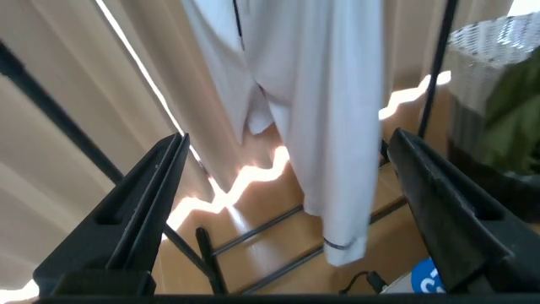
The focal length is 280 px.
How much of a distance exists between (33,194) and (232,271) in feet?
1.957

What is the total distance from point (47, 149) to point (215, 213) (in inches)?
21.67

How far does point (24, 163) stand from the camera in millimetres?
669

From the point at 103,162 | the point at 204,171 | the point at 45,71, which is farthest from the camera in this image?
the point at 204,171

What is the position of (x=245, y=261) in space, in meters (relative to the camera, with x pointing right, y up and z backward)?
(-0.073, -0.354, -0.887)

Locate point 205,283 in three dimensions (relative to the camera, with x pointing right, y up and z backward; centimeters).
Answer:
(-19.8, -41.4, -86.1)

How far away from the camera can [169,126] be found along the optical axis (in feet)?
2.453

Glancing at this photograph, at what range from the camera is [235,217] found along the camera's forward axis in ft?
3.275

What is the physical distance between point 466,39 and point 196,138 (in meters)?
0.758

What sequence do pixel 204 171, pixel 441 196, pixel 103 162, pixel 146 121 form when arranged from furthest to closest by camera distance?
1. pixel 204 171
2. pixel 146 121
3. pixel 103 162
4. pixel 441 196

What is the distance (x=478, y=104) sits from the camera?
0.639m

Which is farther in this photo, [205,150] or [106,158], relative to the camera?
[205,150]

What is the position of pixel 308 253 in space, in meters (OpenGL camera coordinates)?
(0.125, -0.318, -0.858)

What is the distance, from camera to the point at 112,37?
0.564m

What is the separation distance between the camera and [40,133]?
634mm

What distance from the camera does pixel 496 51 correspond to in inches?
27.44

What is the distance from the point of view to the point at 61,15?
51.9 cm

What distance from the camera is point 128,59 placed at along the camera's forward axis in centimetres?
60.3

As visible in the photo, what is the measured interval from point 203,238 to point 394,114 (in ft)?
2.906

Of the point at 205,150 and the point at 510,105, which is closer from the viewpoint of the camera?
the point at 510,105

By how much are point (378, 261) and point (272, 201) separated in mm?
394

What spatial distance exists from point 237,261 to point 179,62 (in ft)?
2.062

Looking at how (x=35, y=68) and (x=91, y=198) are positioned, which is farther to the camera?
(x=91, y=198)
